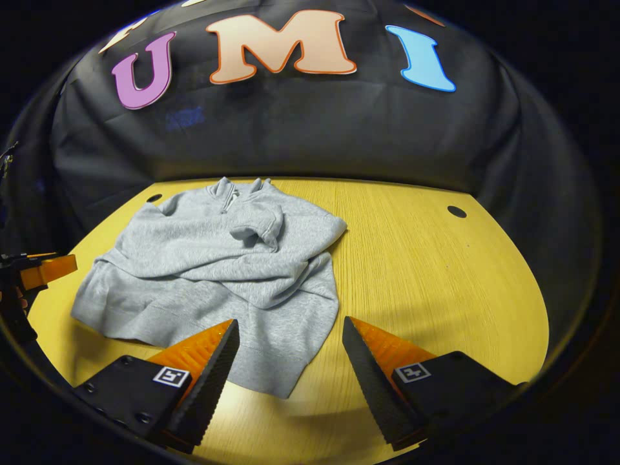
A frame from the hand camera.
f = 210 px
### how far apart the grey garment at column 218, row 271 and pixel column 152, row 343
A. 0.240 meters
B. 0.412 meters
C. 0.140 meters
C. 0.140 meters

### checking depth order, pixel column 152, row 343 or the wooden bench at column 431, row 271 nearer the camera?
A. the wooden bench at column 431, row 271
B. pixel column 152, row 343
B. pixel column 152, row 343

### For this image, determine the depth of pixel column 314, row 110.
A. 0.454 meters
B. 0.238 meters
A. 0.454 meters

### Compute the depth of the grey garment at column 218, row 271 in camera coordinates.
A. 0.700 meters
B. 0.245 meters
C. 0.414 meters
B. 0.245 meters

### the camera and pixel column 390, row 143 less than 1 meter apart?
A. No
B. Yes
B. Yes

